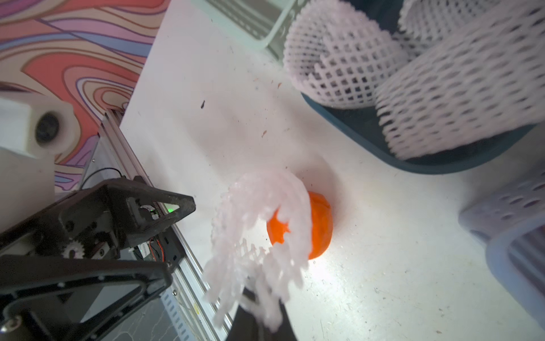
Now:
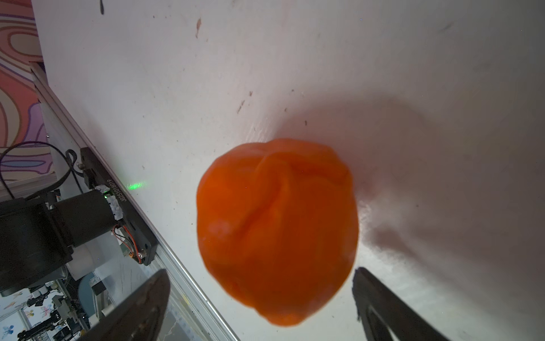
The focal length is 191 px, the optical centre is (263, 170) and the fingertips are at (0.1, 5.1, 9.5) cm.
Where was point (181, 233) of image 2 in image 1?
[208, 245]
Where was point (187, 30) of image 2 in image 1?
[257, 133]
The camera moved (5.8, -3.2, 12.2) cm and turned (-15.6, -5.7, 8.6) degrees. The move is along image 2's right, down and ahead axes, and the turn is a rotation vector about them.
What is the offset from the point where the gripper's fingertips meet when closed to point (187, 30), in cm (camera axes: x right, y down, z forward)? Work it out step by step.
Same point in image 1: (257, 133)
Lens distortion: small
Corrected for the turn = (257, 133) rotated by (15.6, 5.7, -8.6) degrees = (266, 75)
Disparity in x = 266 − 187 = 79 px
Pixels from centre = 266 − 263 = 3 px
Depth = (focal length × move right − pixels from centre × move ahead) / disparity = (191 × 5.8 − 3 × 12.2) / 79 = (1107.8 − 36.6) / 79 = 1071.2 / 79 = 13.6 cm
Right of the camera ≈ -5.4 cm
Down from the camera ≈ -9.3 cm
Offset = (right, down, depth) − fingertips = (-5.4, -9.3, 13.6) − (0.1, 5.1, 9.5) = (-5.5, -14.4, 4.1) cm
Between the fingers? no
